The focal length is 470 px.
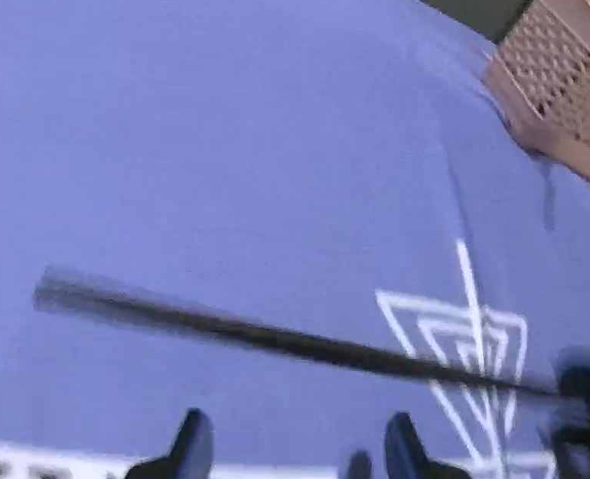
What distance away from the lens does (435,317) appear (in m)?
0.179

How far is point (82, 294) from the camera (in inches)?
5.10

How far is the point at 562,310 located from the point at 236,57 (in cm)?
21.3

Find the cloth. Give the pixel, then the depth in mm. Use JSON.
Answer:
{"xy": [212, 138], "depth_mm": 186}

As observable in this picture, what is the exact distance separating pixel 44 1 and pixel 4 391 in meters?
0.200

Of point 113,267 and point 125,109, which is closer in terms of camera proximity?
point 113,267

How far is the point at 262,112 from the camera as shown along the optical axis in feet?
0.676

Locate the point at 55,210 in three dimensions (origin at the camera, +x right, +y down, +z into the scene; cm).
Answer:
(-7.8, -1.2, 14.1)

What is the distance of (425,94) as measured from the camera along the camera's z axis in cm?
28.0

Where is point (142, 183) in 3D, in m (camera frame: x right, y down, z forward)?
(-0.053, -0.021, 0.160)

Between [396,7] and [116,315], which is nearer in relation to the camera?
[116,315]

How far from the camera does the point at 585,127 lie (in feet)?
0.926

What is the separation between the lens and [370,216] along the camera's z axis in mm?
195

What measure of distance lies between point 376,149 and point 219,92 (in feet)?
0.256

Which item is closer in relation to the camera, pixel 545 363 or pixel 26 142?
pixel 26 142

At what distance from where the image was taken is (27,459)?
98 mm

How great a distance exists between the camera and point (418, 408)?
153mm

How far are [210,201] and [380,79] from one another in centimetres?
15.2
